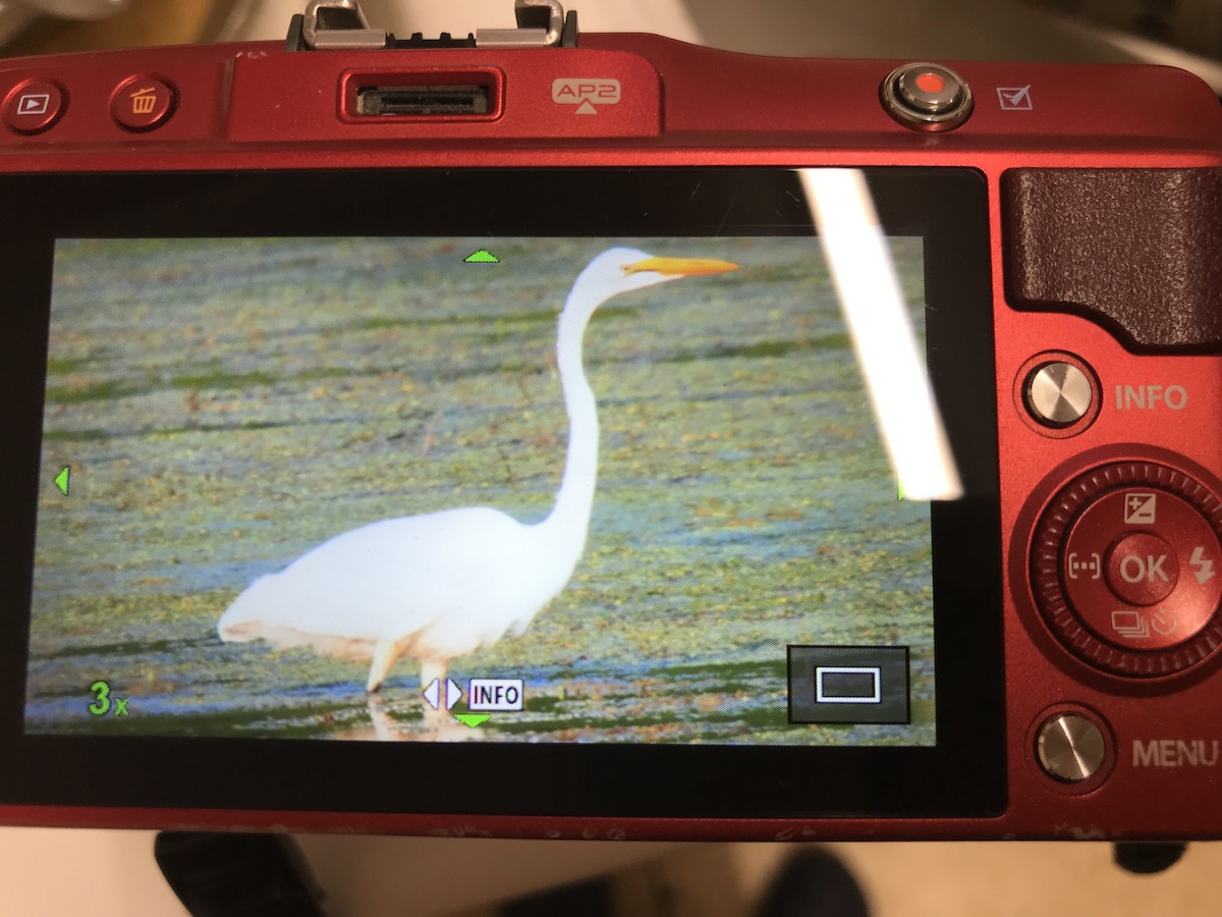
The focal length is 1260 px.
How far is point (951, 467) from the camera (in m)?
0.09
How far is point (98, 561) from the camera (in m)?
0.10
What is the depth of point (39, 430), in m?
0.10
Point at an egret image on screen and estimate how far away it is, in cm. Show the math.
Position in the image: (464, 493)
Endpoints: (43, 481), (923, 505)
Size in the image = √((923 − 43)² + (505 − 481)²) = 880 px
True size ≈ 6.6 cm
Distance = focal length × true size / size in the image = 1260 × 6.6 / 880 = 9.4 cm
